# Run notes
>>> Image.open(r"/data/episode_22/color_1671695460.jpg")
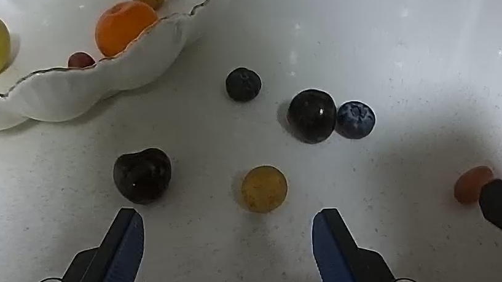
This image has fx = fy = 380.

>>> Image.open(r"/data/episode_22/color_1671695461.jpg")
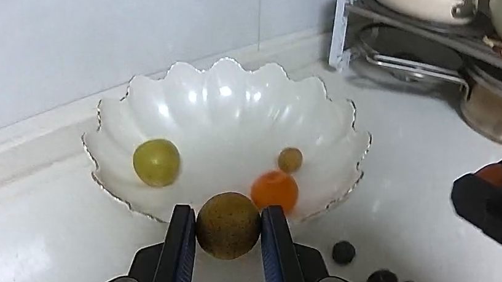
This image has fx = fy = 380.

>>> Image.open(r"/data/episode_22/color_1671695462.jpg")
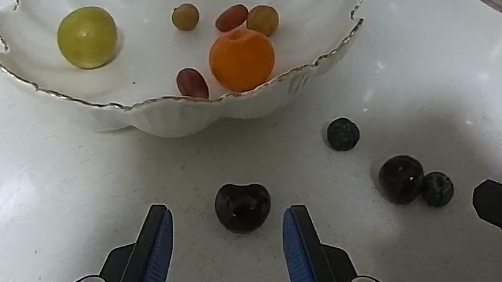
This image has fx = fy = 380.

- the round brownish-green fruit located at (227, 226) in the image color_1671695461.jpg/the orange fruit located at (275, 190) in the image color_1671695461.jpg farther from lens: The orange fruit.
